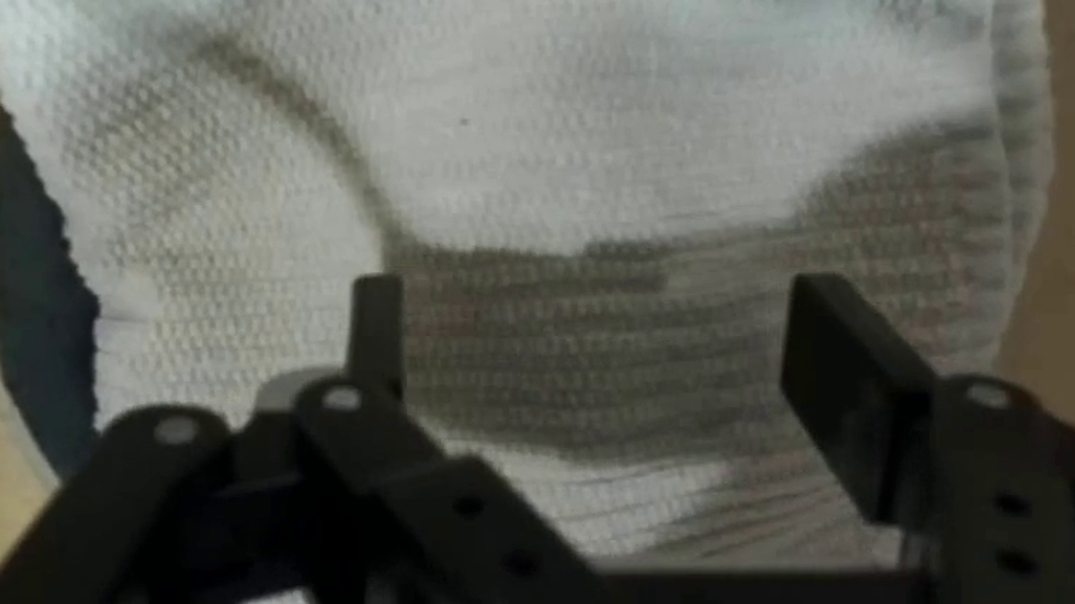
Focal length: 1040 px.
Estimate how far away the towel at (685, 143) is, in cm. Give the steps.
Actual size ≈ 17.5 cm
Edges: (26, 143), (1048, 143)
Size in pixels = 1048 - 26 = 1022 px
Distance = focal length * actual size / size in pixels = 1040 * 17.5 / 1022 = 17.8 cm
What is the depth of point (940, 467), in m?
0.103
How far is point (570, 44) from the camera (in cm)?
16.9
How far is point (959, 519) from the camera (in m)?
0.093
